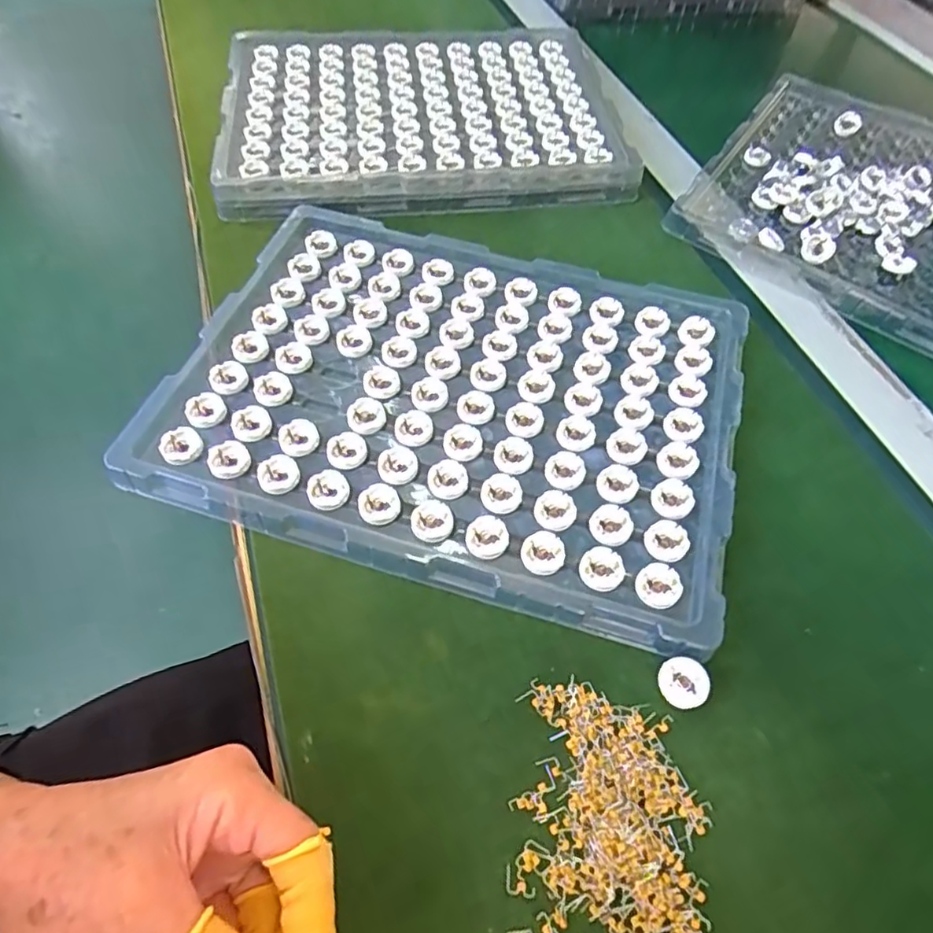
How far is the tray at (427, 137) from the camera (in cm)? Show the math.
Edge pixels: (210, 164), (641, 162)
Physical span ≈ 38.9 cm
Span in pixels = √((641 − 210)² + (164 − 162)²) = 431 px
Focal length ≈ 610 px
Distance = focal length × physical span / span in pixels = 610 × 38.9 / 431 = 55.1 cm
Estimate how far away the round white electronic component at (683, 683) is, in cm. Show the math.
Edge pixels: (657, 683), (710, 683)
Physical span ≈ 2.6 cm
Span in pixels = 710 − 657 = 53 px
Distance = focal length × physical span / span in pixels = 610 × 2.6 / 53 = 29.9 cm
